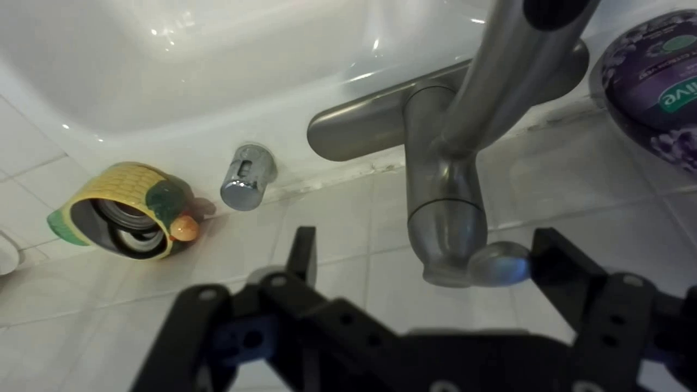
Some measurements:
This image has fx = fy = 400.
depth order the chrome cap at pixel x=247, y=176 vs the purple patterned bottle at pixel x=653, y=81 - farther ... the chrome cap
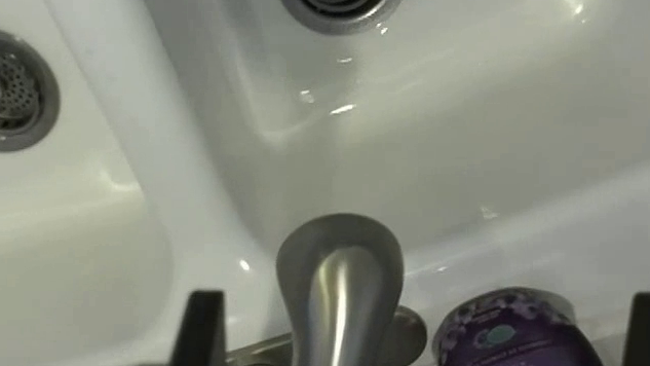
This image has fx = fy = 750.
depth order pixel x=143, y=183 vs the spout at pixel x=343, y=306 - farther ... pixel x=143, y=183
